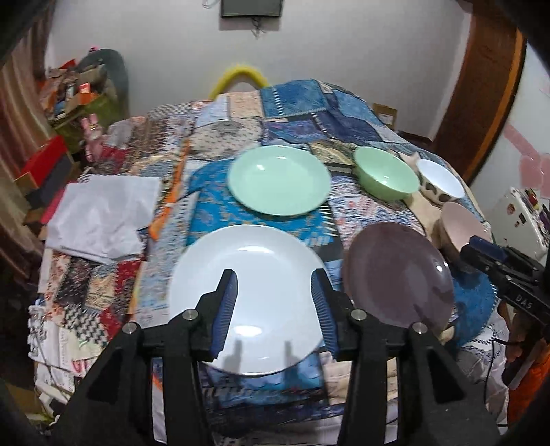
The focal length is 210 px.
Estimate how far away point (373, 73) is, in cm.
129.2
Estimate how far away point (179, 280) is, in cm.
22.3
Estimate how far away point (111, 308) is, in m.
0.32
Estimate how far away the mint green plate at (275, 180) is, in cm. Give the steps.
Actual size ≈ 17.9 cm
Opposite edges: (228, 180), (330, 180)
Size in pixels = 330 − 228 = 102 px
Distance from the camera = focal length × actual size ÷ size in pixels = 210 × 17.9 ÷ 102 = 36.9 cm
